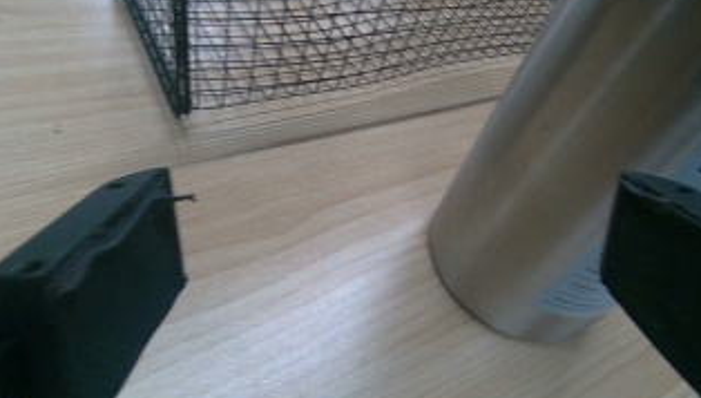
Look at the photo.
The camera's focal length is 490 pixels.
cylinder pixel = (570, 121)
